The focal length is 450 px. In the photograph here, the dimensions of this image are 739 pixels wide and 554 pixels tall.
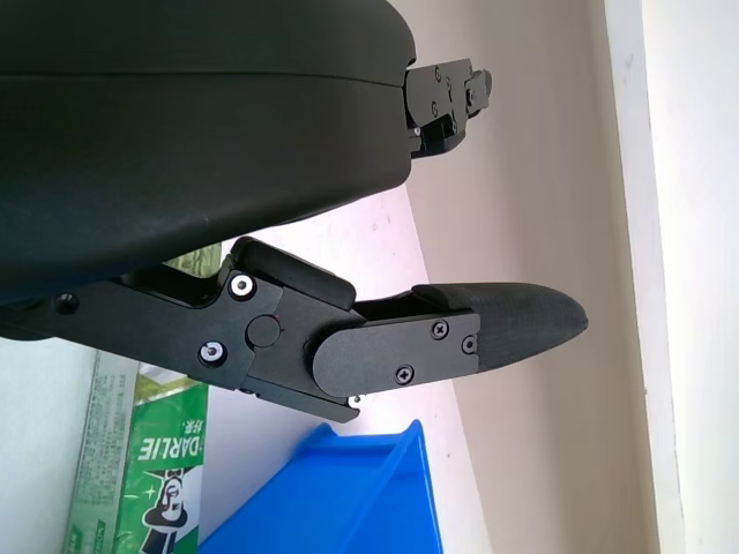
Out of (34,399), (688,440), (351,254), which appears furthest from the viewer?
(688,440)

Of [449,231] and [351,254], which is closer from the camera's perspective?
[351,254]

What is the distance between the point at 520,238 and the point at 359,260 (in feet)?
0.544

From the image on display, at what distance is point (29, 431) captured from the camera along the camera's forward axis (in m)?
0.138

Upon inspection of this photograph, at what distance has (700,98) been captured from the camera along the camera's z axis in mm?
310

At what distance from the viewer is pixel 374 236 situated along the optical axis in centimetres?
32.4

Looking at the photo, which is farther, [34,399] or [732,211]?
[732,211]

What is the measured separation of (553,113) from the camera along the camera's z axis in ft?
1.144

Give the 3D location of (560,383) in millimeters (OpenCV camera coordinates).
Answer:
(181, 105, 425)

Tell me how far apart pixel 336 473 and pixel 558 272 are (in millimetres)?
270

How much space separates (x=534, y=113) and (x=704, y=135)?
118mm

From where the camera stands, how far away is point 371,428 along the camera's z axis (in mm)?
307

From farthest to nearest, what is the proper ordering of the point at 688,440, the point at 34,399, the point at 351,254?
the point at 688,440, the point at 351,254, the point at 34,399

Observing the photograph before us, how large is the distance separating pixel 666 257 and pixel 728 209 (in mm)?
54

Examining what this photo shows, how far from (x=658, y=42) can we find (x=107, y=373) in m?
0.368

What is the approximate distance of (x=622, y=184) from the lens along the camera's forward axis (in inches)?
13.44

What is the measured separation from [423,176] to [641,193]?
0.560ft

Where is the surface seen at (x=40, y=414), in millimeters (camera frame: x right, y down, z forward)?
(-102, 45, 140)

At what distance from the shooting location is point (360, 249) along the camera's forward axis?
307 mm

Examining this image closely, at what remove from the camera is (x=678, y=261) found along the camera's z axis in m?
0.348

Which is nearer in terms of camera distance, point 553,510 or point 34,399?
point 34,399

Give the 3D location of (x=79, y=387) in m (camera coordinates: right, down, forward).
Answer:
(-0.097, 0.038, 0.150)

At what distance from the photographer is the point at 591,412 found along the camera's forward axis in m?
0.422
